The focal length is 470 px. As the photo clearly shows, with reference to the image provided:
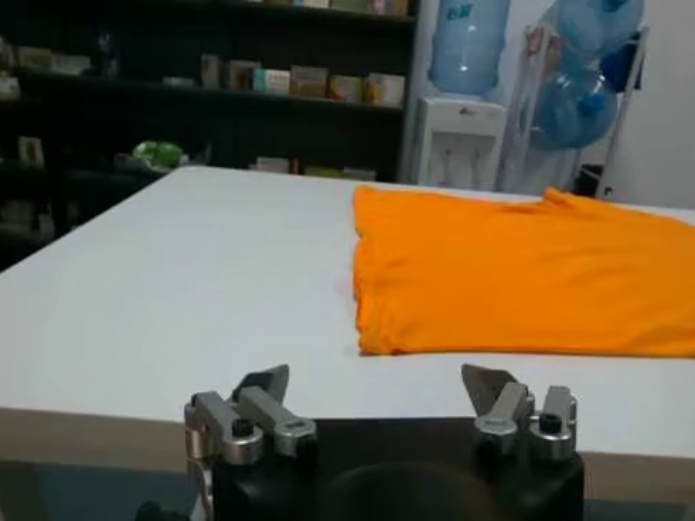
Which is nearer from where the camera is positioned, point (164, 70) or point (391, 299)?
point (391, 299)

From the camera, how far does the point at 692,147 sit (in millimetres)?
2026

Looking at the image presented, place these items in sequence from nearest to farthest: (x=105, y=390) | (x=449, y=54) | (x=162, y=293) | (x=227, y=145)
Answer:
1. (x=105, y=390)
2. (x=162, y=293)
3. (x=449, y=54)
4. (x=227, y=145)

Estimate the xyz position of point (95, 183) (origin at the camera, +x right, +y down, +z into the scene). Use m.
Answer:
(-1.018, -0.311, 1.898)

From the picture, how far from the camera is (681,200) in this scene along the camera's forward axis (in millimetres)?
2115

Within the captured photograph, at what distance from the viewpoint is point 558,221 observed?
2.162 feet

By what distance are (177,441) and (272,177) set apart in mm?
570

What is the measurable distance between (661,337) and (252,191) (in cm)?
54.1

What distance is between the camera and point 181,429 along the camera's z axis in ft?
0.849

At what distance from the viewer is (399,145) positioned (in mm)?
1978

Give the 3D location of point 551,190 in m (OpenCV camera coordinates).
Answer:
(0.335, -0.115, 0.754)

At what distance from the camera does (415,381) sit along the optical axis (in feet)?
1.010

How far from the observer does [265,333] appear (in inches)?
13.73

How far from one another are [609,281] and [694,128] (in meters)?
2.059

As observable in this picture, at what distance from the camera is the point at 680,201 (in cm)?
211.9

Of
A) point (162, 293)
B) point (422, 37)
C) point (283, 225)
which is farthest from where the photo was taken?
point (422, 37)

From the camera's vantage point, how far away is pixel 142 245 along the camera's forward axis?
0.482 metres

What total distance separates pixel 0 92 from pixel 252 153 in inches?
35.88

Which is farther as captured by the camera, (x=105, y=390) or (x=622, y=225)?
(x=622, y=225)

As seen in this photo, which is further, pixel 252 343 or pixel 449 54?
pixel 449 54

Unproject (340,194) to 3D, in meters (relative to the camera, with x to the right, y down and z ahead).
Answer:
(-0.011, -0.101, 0.718)

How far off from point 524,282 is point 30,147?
228.5 cm

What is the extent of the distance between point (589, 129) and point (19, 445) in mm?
1811
